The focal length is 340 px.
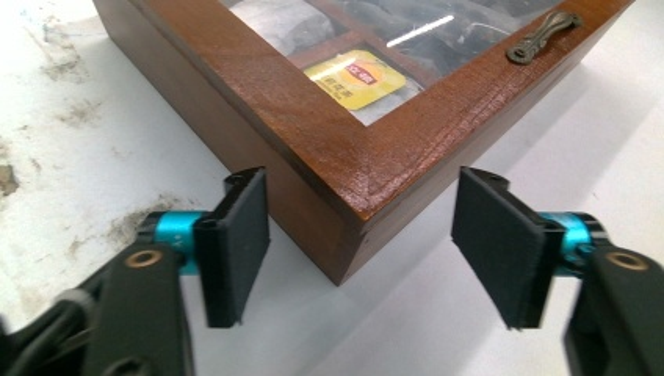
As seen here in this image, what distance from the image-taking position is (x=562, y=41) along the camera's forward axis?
146mm

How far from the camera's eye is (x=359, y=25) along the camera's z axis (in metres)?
0.149

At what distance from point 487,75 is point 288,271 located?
0.107 m

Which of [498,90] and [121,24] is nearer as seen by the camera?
[498,90]

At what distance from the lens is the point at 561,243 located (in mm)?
71

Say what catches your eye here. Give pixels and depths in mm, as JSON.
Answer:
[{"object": "yellow tea bag", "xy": [356, 75], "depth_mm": 129}, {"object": "metal latch", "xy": [541, 38], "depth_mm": 142}]

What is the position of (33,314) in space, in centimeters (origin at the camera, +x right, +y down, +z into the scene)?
(-10.1, 4.3, 11.5)

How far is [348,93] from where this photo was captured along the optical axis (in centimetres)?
12.2

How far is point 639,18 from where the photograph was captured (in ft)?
1.025

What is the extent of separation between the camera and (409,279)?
5.57 inches

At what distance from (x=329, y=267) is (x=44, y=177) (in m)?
0.126

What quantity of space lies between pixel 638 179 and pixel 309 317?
0.204 metres

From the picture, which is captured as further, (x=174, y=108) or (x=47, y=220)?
(x=174, y=108)

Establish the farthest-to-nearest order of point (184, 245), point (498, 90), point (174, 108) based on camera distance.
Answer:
point (174, 108)
point (498, 90)
point (184, 245)

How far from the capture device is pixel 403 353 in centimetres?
12.5

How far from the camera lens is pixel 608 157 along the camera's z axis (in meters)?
0.201

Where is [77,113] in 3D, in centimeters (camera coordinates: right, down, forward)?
(-12.4, -3.6, 16.4)

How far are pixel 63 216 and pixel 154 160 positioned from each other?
41mm
